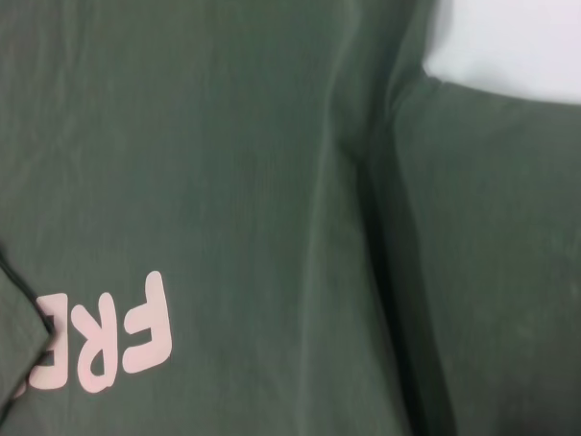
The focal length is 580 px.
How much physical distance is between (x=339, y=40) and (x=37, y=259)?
22.4 cm

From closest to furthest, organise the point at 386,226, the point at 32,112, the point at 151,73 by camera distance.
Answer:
the point at 386,226
the point at 151,73
the point at 32,112

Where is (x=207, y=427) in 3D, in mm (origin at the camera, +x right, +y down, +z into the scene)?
(-37, 94, 261)

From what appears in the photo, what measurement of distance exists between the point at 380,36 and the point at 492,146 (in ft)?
0.202

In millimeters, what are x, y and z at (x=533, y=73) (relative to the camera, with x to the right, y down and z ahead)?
(86, -51, 208)

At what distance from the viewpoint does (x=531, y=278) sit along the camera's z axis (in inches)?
7.65

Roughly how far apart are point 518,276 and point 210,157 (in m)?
0.157

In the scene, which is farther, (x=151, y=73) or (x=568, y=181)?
(x=151, y=73)

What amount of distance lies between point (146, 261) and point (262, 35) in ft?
0.421

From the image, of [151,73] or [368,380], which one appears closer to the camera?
[368,380]

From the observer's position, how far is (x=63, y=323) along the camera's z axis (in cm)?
33.1

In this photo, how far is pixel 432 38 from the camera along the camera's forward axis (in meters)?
0.232

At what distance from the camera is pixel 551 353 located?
18.8 cm

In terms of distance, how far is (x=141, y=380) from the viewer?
0.289 meters

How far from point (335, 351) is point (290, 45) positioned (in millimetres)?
144

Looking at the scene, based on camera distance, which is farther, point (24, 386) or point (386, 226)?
point (24, 386)

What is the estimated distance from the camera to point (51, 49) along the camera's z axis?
385 millimetres

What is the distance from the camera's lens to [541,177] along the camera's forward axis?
0.198 m

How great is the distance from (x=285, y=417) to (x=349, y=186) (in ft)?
0.325

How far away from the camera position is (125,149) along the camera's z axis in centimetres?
32.7

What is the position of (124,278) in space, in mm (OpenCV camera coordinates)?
(-88, 32, 309)

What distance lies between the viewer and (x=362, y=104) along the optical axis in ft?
0.737

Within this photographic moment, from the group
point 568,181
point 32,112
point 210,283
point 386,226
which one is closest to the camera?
point 568,181
